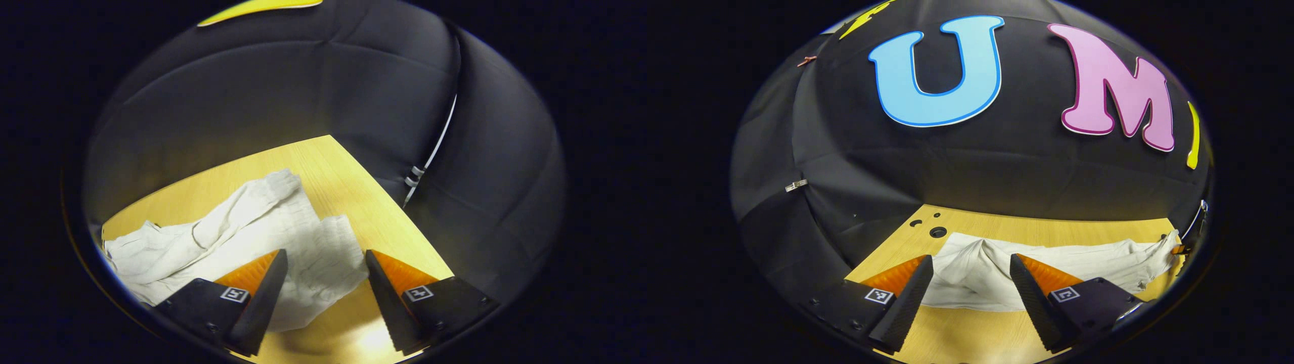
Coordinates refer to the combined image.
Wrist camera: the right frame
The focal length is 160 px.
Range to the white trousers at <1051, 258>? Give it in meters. 0.33
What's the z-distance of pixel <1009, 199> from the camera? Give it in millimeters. 439
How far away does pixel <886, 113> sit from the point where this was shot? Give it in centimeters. 31
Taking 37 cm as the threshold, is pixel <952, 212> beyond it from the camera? yes
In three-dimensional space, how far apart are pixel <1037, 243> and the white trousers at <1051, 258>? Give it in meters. 0.07
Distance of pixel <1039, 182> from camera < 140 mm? no
